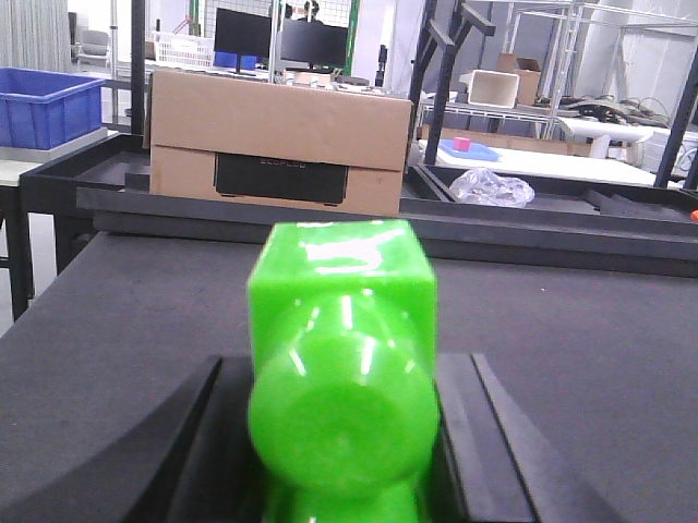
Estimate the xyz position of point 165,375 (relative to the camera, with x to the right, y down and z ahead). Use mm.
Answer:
(-192, 156, 608)

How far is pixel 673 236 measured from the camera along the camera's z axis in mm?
1311

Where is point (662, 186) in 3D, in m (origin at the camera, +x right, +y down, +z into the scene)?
(1.243, -0.191, 2.062)

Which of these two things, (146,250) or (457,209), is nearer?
(146,250)

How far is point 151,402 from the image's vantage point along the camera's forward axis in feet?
1.841

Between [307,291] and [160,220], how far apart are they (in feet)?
2.990

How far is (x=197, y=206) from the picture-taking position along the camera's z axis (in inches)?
37.00

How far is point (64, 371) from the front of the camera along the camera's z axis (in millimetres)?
594

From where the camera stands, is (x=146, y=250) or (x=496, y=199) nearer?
(x=146, y=250)

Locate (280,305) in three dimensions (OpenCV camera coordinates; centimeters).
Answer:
(-0.9, 1.1, 9.0)

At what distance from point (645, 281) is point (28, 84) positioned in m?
1.745

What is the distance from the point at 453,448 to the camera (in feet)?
0.268

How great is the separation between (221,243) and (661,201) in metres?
1.770

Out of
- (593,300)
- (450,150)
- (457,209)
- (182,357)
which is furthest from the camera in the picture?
(450,150)

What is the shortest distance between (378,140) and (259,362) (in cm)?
91.0

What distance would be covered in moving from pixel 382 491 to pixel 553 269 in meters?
1.054

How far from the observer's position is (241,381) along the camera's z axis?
0.100 meters

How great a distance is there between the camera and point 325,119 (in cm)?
94.9

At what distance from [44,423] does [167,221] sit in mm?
479

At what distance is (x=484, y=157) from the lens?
223.8 cm

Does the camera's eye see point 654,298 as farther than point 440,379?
Yes

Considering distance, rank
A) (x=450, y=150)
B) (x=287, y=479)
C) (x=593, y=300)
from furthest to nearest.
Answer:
(x=450, y=150)
(x=593, y=300)
(x=287, y=479)

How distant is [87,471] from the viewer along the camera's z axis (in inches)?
2.90
